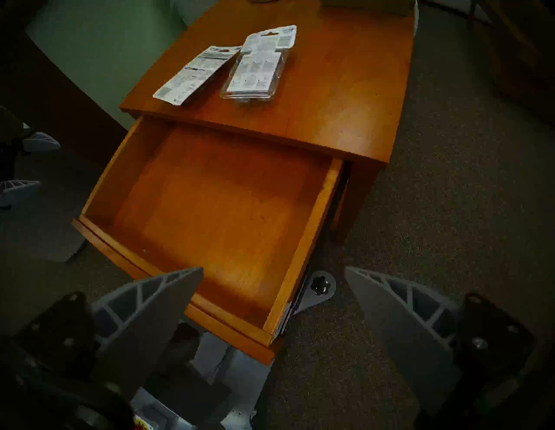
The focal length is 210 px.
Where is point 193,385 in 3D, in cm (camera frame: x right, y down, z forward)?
(-24.8, 53.7, 57.3)

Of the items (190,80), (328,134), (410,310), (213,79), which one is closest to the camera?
(410,310)

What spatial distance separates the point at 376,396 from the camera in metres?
0.618

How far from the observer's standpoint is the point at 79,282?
103.2 cm

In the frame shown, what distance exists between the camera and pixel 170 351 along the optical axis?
0.491 metres

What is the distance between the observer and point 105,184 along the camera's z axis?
40.1 cm

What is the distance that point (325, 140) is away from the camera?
0.279 meters

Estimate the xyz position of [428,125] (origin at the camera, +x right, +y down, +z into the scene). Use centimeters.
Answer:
(73.9, -41.8, 89.9)

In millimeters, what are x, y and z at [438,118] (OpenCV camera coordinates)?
(808, -466, 899)

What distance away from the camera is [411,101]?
37.80 inches

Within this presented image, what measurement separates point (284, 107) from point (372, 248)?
0.671 meters

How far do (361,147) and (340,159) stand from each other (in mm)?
34

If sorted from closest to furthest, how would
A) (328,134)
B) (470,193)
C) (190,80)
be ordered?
(328,134), (190,80), (470,193)

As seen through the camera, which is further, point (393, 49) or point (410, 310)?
point (393, 49)

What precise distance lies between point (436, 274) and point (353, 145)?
73.9 cm

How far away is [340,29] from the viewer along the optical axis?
0.354 m

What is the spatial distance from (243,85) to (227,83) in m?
0.032

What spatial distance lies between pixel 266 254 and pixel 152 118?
1.319ft

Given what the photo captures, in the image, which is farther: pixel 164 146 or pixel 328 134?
pixel 164 146

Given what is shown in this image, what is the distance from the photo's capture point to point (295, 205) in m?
0.366

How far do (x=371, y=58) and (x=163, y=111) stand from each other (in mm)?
384

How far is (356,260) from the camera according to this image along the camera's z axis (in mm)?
790

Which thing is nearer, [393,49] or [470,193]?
[393,49]
